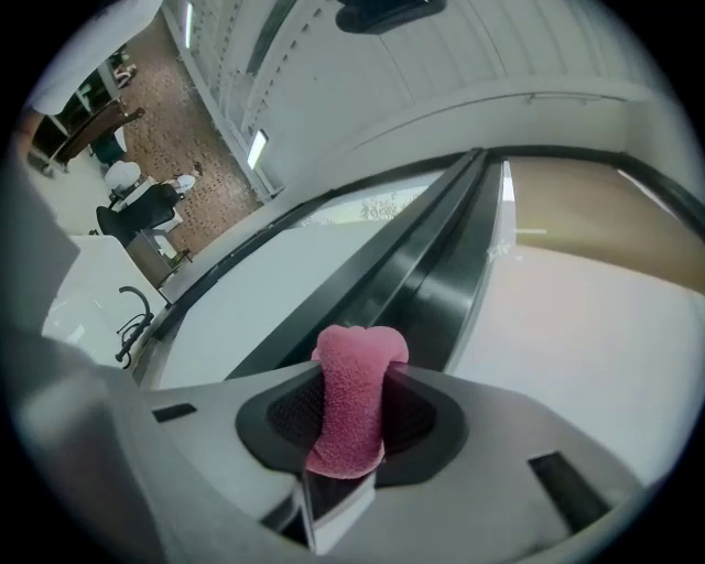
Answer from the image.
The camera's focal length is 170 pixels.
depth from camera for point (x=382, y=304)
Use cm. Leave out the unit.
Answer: 17.4
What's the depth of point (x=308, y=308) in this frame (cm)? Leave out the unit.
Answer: 20.0
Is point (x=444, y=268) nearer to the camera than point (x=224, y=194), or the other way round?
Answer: point (x=444, y=268)
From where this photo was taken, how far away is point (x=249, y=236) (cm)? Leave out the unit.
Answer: 210.4
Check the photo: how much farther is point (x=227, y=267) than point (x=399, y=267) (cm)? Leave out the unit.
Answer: 113.2
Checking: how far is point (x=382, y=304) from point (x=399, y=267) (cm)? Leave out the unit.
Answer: 6.1
